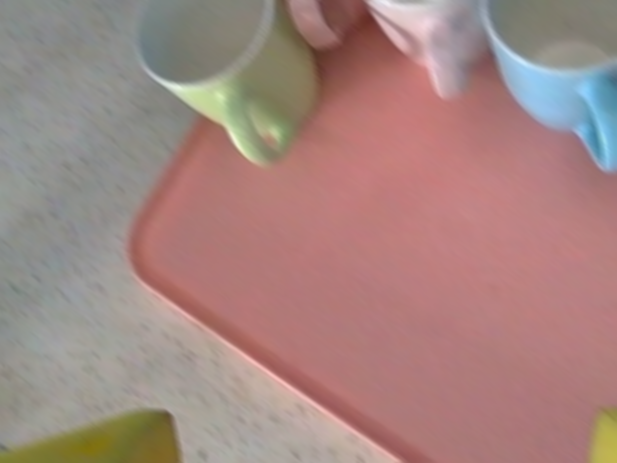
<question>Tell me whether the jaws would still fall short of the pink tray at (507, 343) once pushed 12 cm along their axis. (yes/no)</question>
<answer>Yes</answer>
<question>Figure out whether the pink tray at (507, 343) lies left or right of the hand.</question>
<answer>right</answer>
